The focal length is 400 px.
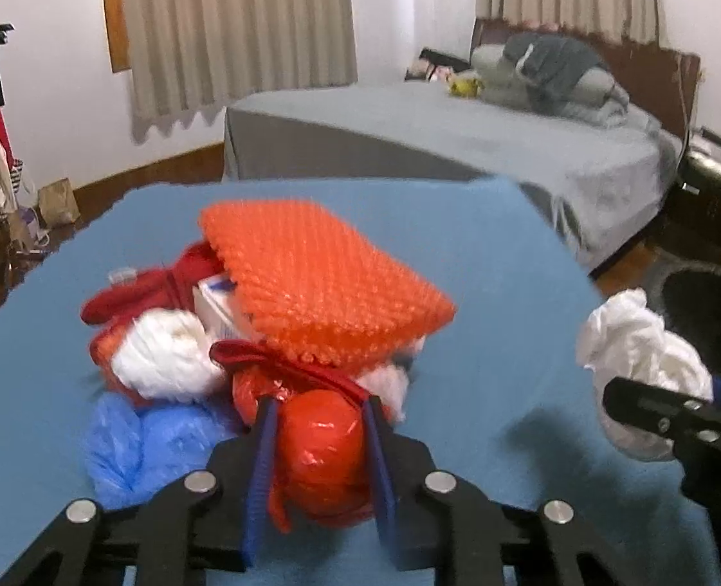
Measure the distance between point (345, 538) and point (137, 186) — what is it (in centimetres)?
249.2

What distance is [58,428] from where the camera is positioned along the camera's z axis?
0.611 feet

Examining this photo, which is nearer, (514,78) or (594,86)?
(594,86)

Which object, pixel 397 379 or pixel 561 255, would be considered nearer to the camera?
pixel 397 379

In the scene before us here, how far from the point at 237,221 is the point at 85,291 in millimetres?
216

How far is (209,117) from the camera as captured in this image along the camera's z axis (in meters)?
2.206

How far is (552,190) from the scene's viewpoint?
0.722 meters

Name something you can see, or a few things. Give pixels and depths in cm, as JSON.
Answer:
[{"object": "red plastic ball", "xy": [321, 458], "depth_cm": 10.3}]

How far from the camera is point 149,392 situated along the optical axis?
154mm

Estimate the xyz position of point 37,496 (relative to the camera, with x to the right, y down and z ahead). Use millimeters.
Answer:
(-179, 114, 144)

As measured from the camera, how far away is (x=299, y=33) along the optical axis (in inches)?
87.87

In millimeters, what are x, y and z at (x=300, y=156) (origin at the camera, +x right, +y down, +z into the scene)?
(-219, -521, 1432)

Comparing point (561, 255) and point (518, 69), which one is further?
point (518, 69)

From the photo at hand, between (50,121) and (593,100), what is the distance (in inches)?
110.61

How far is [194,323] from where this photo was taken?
17.7 centimetres

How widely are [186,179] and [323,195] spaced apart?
2164mm

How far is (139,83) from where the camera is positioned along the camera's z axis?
178.5 cm

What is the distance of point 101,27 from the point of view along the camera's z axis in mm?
1498
